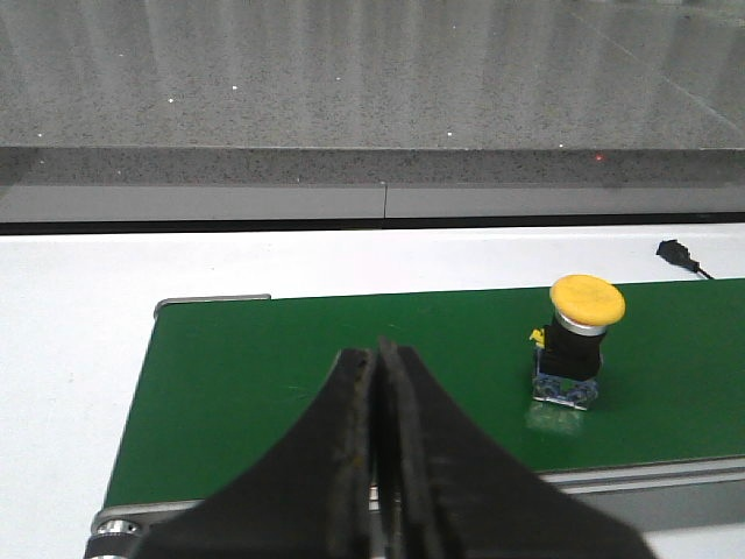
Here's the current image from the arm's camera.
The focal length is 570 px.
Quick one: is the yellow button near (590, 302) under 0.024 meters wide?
No
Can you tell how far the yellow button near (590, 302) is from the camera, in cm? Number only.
30.7
